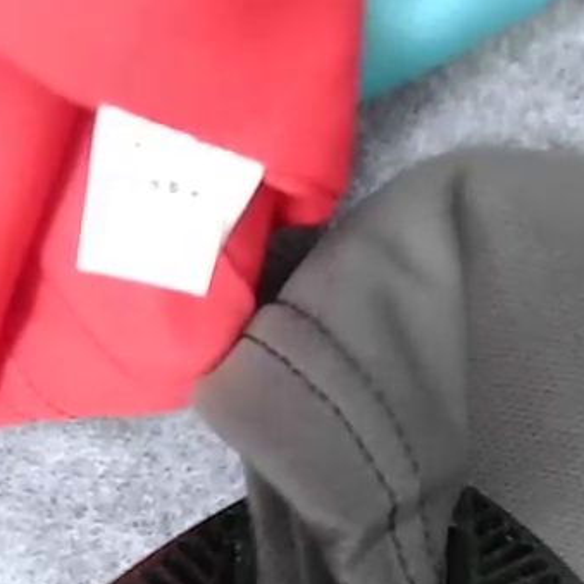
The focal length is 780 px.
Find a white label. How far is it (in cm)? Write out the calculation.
Position in the image: (162, 200)
Edge pixels: (150, 284), (182, 132)
Size in pixels = √((182 − 150)² + (284 − 132)²) = 155 px
Physical size ≈ 1.7 cm
Distance from the camera = focal length × physical size ÷ size in pixels = 780 × 1.7 ÷ 155 = 8.6 cm
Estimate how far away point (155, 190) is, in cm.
8.2
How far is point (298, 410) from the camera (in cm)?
11.0
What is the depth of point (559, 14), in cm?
11.2
